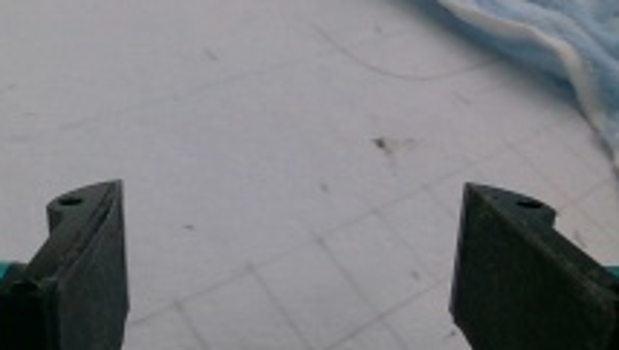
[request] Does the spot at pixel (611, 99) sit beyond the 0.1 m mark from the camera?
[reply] Yes
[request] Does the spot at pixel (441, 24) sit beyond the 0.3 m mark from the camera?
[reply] No
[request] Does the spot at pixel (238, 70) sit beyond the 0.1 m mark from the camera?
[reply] Yes
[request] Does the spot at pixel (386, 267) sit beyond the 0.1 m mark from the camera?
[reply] Yes
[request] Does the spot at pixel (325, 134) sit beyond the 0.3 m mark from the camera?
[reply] No
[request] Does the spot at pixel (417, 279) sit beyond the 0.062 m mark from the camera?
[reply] Yes
